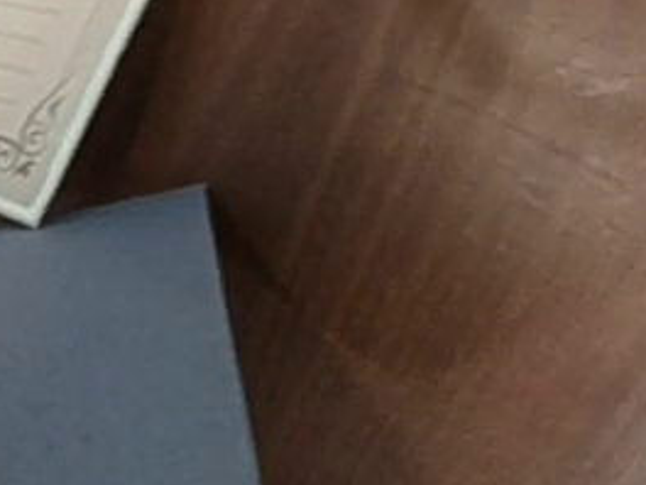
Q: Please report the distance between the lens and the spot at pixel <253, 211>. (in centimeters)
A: 27.4 cm
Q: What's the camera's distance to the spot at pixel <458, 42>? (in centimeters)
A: 25.3 cm
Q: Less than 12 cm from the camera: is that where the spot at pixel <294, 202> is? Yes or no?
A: No
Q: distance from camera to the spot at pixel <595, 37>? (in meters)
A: 0.239 m
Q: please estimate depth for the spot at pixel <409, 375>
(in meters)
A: 0.257 m
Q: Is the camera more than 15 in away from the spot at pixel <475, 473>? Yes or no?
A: No
